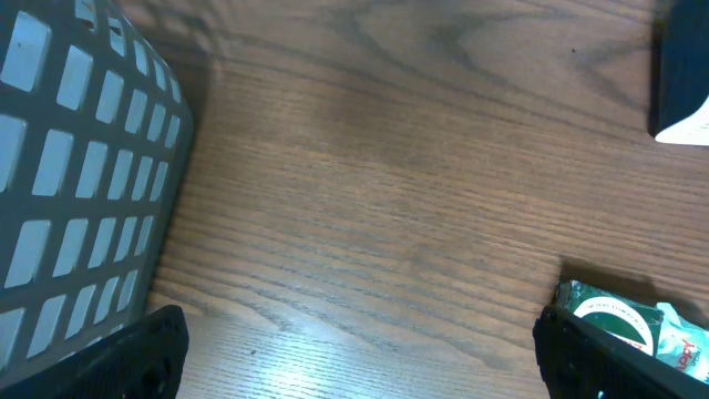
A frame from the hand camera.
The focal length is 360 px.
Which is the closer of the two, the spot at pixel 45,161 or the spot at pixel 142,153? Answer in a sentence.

In the depth comparison of the spot at pixel 45,161 and the spot at pixel 142,153, the closer one is the spot at pixel 45,161.

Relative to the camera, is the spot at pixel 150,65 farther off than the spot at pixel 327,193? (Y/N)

N.

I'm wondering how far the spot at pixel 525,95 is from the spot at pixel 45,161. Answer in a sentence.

In the real scene, the spot at pixel 45,161 and the spot at pixel 525,95 are separated by 302 mm, point to point.

